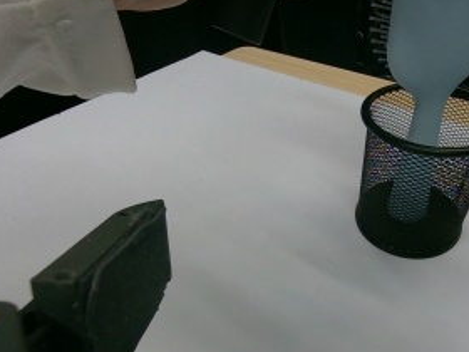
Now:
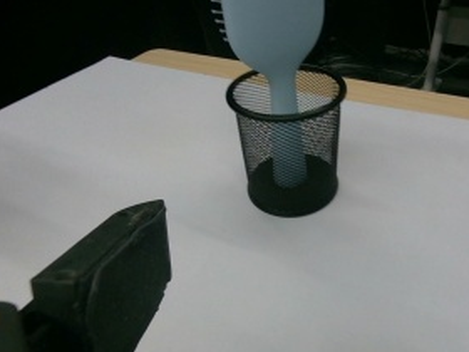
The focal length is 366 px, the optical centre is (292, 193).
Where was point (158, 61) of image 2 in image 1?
[249, 59]
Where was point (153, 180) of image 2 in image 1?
[250, 191]
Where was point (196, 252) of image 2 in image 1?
[300, 284]
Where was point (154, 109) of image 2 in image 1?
[249, 112]
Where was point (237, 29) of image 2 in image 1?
[402, 42]
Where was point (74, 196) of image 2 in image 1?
[168, 198]
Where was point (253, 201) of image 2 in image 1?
[362, 232]
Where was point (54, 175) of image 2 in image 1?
[148, 171]
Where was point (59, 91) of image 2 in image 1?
[154, 82]
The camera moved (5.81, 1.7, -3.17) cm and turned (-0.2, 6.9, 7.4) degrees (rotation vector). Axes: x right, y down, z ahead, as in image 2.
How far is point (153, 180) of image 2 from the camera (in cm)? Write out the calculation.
Match in image 1: (250, 191)
Lens distortion: small
Without the rotation = (250, 191) rotated by (0.2, -6.9, -7.4) degrees = (205, 198)
Disparity in x = 205 - 153 = 52 px
Pixels from centre = 205 - 292 = -87 px
Depth = (focal length · move right - pixels from centre · move ahead) / disparity = (366 · 5.81 - (-87) · (-3.17)) / 52 = (2126.46 - 275.79) / 52 = 1850.67 / 52 = 35.6 cm
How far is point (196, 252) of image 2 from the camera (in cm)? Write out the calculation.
Match in image 1: (300, 284)
Lens distortion: small
Without the rotation = (300, 284) rotated by (0.2, -6.9, -7.4) degrees = (268, 284)
Disparity in x = 268 - 196 = 72 px
Pixels from centre = 268 - 292 = -24 px
Depth = (focal length · move right - pixels from centre · move ahead) / disparity = (366 · 5.81 - (-24) · (-3.17)) / 72 = (2126.46 - 76.08) / 72 = 2050.38 / 72 = 28.5 cm
